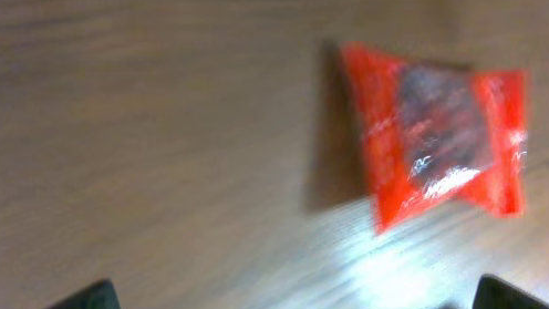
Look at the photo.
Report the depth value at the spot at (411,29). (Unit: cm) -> 25.6 centimeters.
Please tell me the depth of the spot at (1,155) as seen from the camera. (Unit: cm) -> 14.8 centimeters.
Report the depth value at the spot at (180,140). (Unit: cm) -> 18.0 centimeters.
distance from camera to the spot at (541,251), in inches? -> 13.1 inches.
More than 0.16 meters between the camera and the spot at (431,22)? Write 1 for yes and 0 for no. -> 1
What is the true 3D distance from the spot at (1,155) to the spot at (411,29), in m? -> 0.249 meters.
